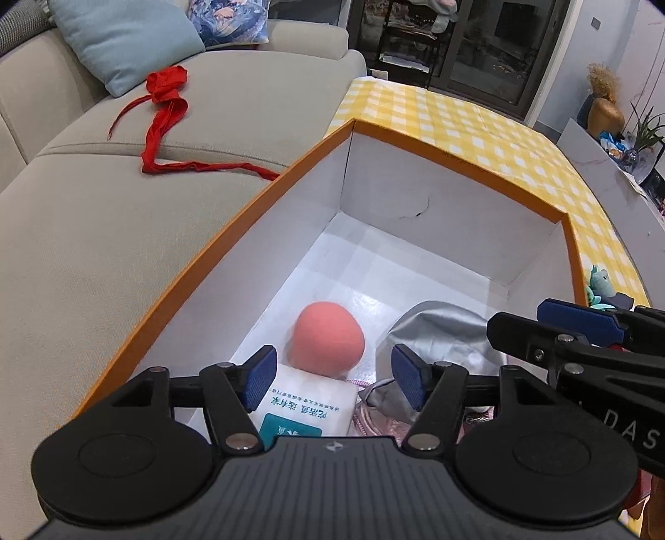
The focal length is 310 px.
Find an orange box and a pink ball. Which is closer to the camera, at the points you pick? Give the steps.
Orange box: at (216, 249), depth ≈ 14.8 cm
Pink ball: at (328, 343), depth ≈ 19.8 cm
Comparison: 14.8 < 19.8
Closer to the camera: orange box
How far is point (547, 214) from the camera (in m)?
0.22
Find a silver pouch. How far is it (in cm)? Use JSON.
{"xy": [432, 332], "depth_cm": 23.0}
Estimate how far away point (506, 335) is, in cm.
12.0
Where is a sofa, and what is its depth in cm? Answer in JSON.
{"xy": [83, 233], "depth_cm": 26.8}
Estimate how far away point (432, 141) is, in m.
0.49
